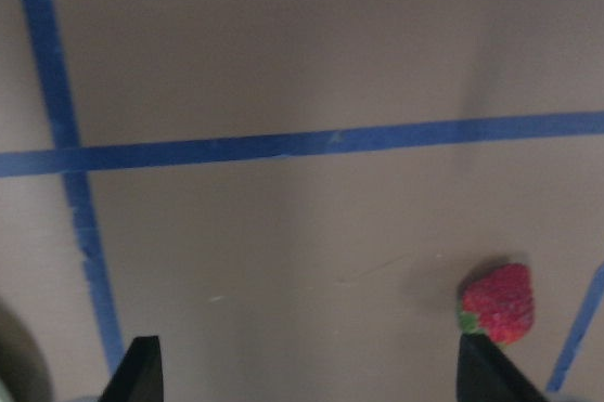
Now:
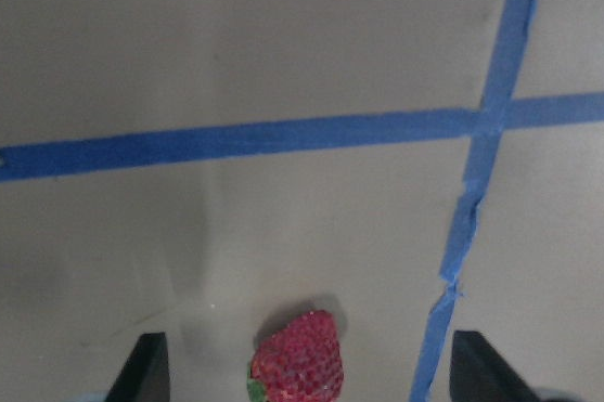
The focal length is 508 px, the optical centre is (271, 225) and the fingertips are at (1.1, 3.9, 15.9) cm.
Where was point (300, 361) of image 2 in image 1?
[510, 297]
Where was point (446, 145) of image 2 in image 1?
out of view
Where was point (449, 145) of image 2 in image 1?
out of view
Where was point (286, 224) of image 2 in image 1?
[504, 196]
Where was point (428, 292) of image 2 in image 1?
[596, 255]
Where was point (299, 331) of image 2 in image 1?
[507, 275]
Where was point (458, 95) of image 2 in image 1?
out of view
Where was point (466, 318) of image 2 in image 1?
out of view
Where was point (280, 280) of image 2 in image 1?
[490, 238]
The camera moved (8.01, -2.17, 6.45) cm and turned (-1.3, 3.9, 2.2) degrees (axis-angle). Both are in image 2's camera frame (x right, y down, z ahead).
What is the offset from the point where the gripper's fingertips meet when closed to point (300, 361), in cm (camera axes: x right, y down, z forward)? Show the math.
In image 1: (510, 297)
Lens distortion: small
With the camera's turn undone = (510, 297) rotated by (1.3, -3.9, -2.2) degrees = (471, 275)
Disparity in x = 471 − 300 = 171 px
Pixels from centre = 471 − 271 = 200 px
Depth = (focal length × move right − pixels from centre × move ahead) / disparity = (508 × 8.01 − 200 × 6.45) / 171 = (4069.08 − 1290) / 171 = 2779.08 / 171 = 16.3 cm
Right of the camera = (x − centre x) × depth / focal length = (300 − 271) × 16.3 / 508 = 0.9 cm
Down from the camera = (y − centre y) × depth / focal length = (361 − 225) × 16.3 / 508 = 4.4 cm
Offset = (right, down, depth) − fingertips = (0.9, 4.4, 16.3) − (1.1, 3.9, 15.9) = (-0.2, 0.5, 0.4) cm
Between the fingers? yes
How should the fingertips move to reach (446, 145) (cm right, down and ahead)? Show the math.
In image 1: out of view, so can't triangulate
Depth ≈ 15.2 cm
Right of the camera = (x − centre x) × depth / focal length = (446 − 271) × 15.2 / 508 = 5.2 cm
Down from the camera = (y − centre y) × depth / focal length = (145 − 225) × 15.2 / 508 = -2.4 cm
Offset = (right, down, depth) − fingertips = (5.2, -2.4, 15.2) − (1.1, 3.9, 15.9) = (4.1, -6.3, -0.7) cm
Between the fingers? no
